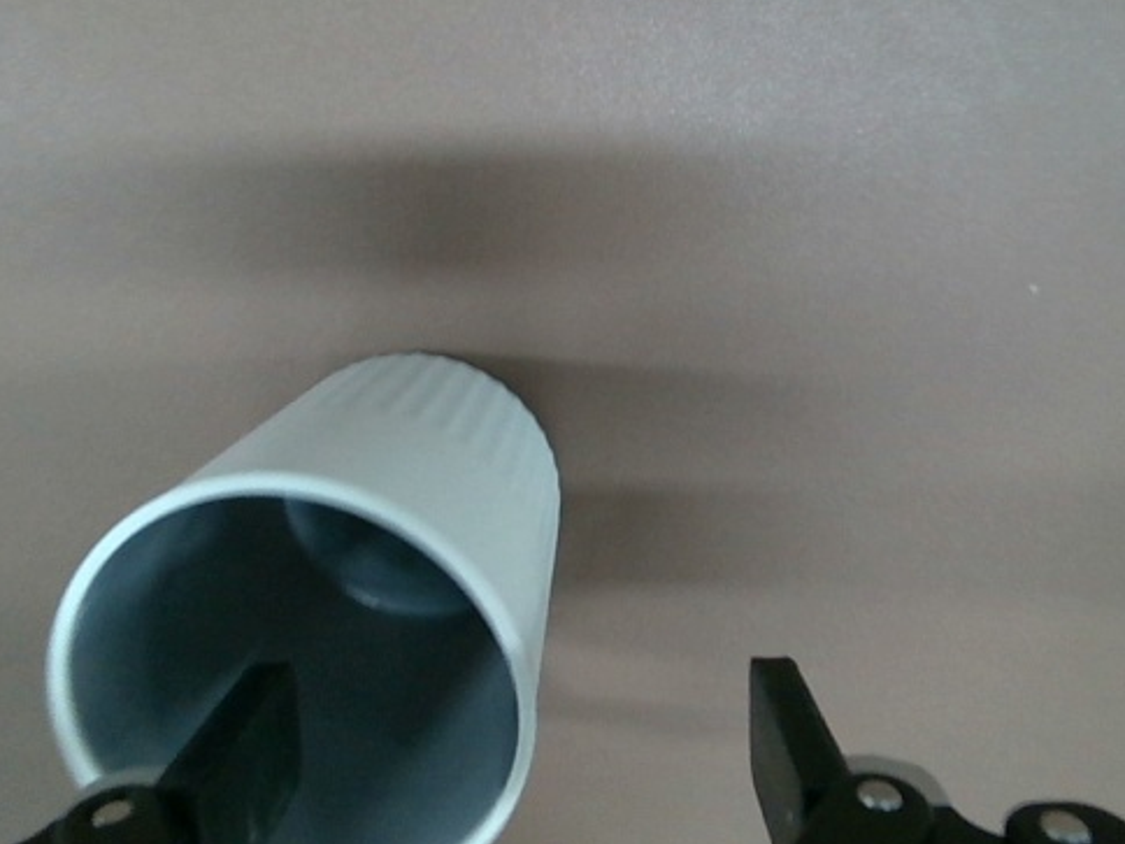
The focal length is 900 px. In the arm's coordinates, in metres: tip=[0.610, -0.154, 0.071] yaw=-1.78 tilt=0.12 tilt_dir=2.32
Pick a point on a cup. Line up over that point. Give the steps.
Cup: at (368, 542)
Spot straight below the gripper: (523, 686)
Gap right in the picture ≈ -0.050 m
Gap up in the picture ≈ -0.005 m (measured parallel to the ground, though from here the point appears above the landing spot)
Picture right, in the arm's axes = (cos(yaw), sin(yaw)) = (cos(-1.78), sin(-1.78)) = (-0.208, -0.978)
Picture up, in the arm's axes = (-sin(yaw), cos(yaw)) = (0.978, -0.208)
Move = gap right · picture right + gap up · picture up = -0.050 · (-0.208, -0.978) + (-0.005) · (0.978, -0.208) = (0.006, 0.050) m
Target = tip + move = (0.610, -0.154) + (0.006, 0.050) = (0.616, -0.104) m
Length of the move = √(0.006² + 0.050²) = 0.050 m
Already lined up (within 0.02 m)? 0.050 ≥ 0.02, so no
